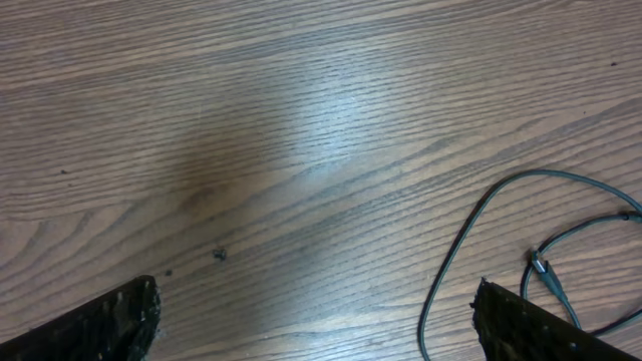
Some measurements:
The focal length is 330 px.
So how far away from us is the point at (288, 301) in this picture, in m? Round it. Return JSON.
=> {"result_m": 0.25}
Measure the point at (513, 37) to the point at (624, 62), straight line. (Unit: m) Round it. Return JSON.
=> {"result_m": 0.10}
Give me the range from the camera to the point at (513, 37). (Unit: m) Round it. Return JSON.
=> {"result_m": 0.25}
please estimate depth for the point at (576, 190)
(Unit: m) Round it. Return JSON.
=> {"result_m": 0.27}
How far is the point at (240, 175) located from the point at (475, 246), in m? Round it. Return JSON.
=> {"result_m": 0.19}
